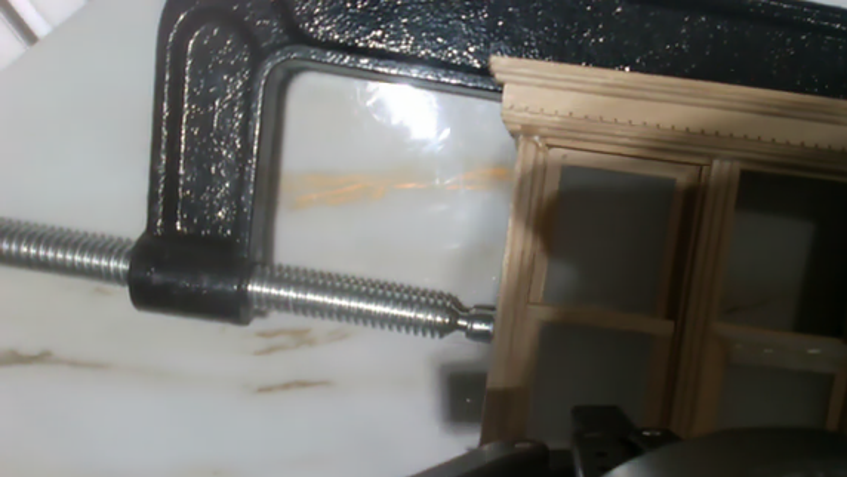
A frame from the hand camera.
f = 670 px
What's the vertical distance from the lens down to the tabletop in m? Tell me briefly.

The lens's height over the tabletop is 0.248 metres.

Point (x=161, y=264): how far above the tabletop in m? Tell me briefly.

Point (x=161, y=264) is 0.023 metres above the tabletop.

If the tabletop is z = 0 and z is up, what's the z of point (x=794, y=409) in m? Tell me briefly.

Point (x=794, y=409) is 0.021 metres above the tabletop.

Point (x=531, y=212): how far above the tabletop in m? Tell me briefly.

Measured up from the tabletop, point (x=531, y=212) is at 0.024 metres.

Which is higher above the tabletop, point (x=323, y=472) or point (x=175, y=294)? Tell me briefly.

The one that's higher is point (x=175, y=294).

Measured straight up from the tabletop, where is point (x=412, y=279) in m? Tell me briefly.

Relative to the tabletop, the height of point (x=412, y=279) is 0.000 metres.

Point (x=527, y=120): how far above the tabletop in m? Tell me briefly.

Measured up from the tabletop, point (x=527, y=120) is at 0.028 metres.

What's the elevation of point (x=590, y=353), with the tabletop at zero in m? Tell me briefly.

Point (x=590, y=353) is 0.017 metres above the tabletop.

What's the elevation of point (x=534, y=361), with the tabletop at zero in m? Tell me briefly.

Relative to the tabletop, the height of point (x=534, y=361) is 0.021 metres.

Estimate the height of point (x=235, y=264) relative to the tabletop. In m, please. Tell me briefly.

Measured up from the tabletop, point (x=235, y=264) is at 0.019 metres.

